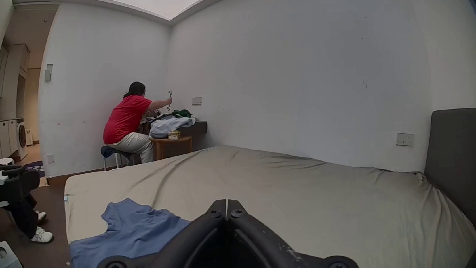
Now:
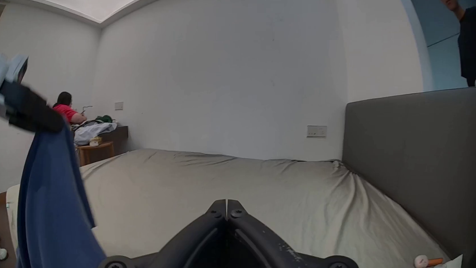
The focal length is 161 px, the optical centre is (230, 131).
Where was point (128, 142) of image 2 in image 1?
[207, 138]
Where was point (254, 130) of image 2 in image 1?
[345, 134]
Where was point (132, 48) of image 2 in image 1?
[209, 43]
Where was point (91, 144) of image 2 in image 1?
[170, 138]
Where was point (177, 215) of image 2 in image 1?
[291, 226]
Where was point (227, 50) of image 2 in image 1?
[316, 47]
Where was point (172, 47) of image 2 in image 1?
[255, 43]
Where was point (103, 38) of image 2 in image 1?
[174, 35]
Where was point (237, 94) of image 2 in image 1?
[329, 95]
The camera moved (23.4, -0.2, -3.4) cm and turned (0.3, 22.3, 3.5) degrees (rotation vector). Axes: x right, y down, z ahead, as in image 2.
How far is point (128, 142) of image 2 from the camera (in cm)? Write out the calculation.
Match in image 1: (207, 138)
Lens distortion: too large to triangulate
Depth ≈ 171.0 cm
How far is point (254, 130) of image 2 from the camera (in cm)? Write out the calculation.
Match in image 1: (345, 134)
Lens distortion: too large to triangulate
Depth ≈ 134.9 cm
